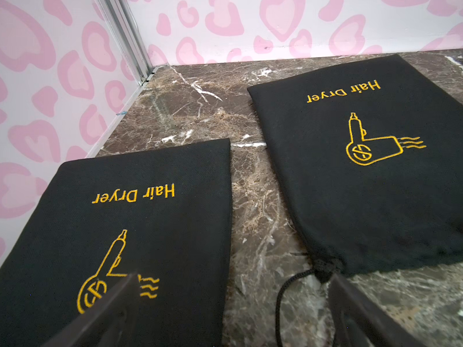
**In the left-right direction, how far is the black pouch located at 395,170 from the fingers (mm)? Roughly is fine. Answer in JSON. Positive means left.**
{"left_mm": -150}

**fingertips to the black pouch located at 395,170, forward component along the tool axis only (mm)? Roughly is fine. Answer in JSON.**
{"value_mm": 97}

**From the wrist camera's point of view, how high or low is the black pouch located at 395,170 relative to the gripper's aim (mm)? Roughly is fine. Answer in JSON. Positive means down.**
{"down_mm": -10}

